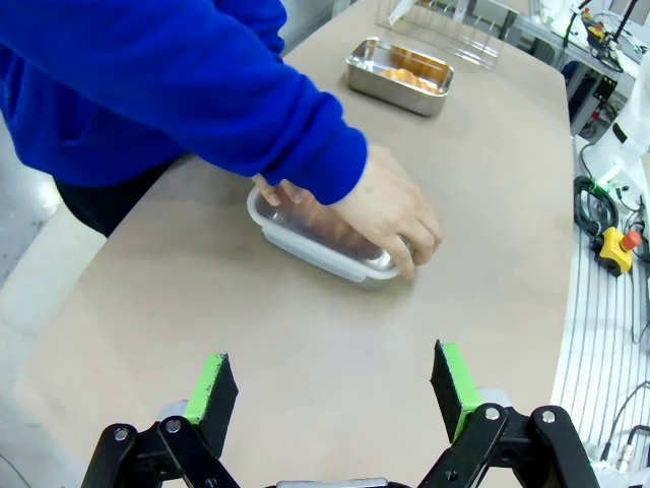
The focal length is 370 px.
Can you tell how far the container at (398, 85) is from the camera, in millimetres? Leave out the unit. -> 555
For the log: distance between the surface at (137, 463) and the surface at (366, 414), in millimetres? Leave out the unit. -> 308
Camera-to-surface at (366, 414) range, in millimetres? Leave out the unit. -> 355
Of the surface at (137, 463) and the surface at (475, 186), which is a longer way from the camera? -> surface at (475, 186)
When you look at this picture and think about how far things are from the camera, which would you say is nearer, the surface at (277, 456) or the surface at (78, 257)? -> surface at (277, 456)
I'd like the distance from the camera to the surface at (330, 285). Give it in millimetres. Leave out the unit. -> 425
